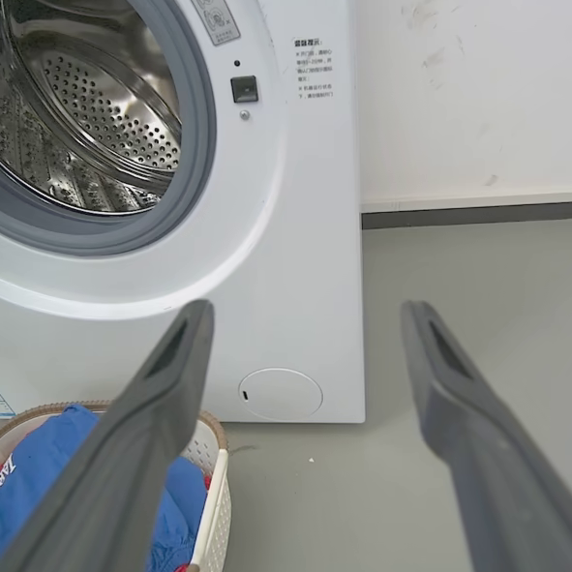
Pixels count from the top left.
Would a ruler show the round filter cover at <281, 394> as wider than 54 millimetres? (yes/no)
yes
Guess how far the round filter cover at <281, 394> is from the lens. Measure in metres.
The round filter cover at <281, 394> sits about 0.645 metres away.
